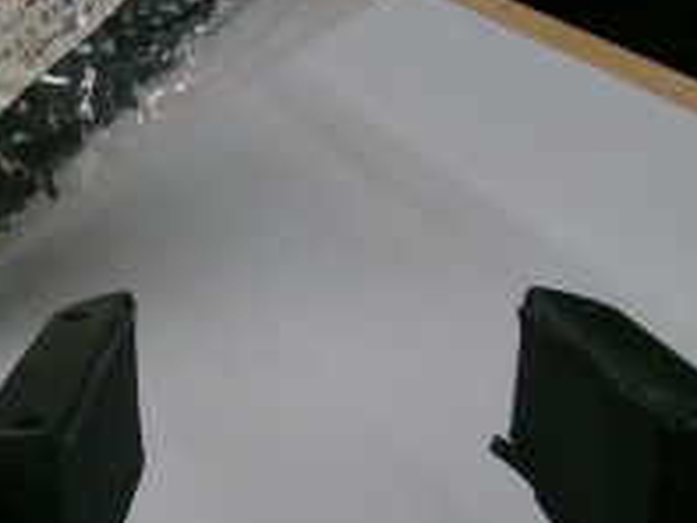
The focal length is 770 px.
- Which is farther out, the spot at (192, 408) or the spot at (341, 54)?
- the spot at (341, 54)
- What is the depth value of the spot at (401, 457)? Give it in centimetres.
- about 27.1 centimetres
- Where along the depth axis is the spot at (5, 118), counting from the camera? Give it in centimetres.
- about 26.5 centimetres
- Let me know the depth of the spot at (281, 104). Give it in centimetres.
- about 45.7 centimetres
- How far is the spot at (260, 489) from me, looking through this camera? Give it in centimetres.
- about 25.7 centimetres
